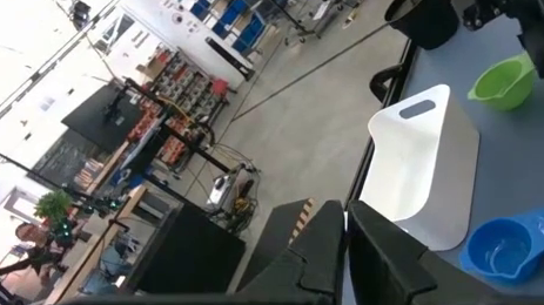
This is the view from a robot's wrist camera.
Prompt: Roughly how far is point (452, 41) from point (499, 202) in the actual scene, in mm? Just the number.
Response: 385

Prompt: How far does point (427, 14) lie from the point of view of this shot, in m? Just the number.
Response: 0.654

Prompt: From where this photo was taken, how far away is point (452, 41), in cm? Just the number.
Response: 66.1

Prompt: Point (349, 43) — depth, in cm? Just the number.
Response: 406.8

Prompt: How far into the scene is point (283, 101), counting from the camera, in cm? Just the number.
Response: 471.6

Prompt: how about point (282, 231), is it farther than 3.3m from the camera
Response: no

